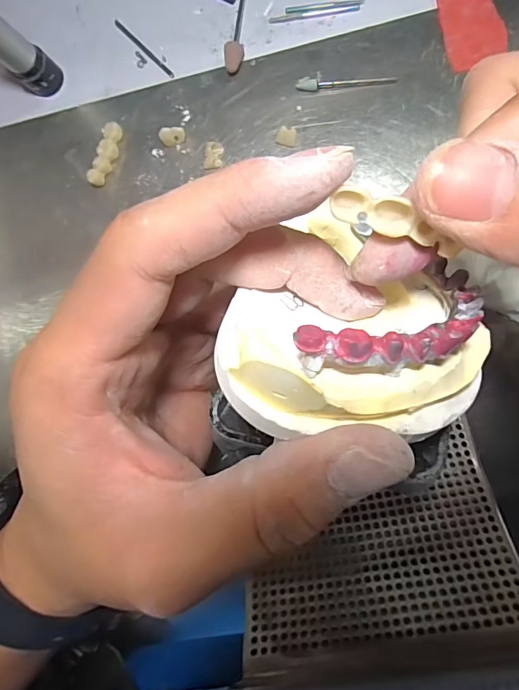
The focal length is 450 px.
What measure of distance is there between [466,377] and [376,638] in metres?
0.100

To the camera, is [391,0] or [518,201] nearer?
[518,201]

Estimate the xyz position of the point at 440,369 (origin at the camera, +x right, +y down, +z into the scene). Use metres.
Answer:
(0.044, 0.005, 0.108)

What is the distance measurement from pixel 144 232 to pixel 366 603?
0.149m

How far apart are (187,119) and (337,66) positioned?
0.078 metres

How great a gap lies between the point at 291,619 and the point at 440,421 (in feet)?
0.340

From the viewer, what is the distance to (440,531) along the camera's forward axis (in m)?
0.174

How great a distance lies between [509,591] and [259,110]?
0.220m

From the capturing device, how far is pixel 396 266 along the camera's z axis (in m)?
0.099

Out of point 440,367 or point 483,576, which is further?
point 483,576

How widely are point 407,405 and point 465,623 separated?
9.6cm

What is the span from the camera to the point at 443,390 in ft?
0.353

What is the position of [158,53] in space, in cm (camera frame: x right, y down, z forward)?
(-5.2, -15.0, 21.6)

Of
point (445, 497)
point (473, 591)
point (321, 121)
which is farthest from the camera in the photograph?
point (321, 121)

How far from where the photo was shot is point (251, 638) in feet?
0.551

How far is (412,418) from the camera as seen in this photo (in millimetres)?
107

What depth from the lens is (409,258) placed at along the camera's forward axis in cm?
9.8

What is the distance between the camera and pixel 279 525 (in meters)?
0.097

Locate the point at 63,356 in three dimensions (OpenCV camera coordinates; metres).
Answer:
(-0.044, 0.002, 0.104)

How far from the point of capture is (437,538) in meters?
0.173

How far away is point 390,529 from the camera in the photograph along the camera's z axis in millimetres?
179

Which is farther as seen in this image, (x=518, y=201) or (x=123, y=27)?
(x=123, y=27)

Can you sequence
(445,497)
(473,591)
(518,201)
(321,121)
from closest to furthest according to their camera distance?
(518,201) < (473,591) < (445,497) < (321,121)
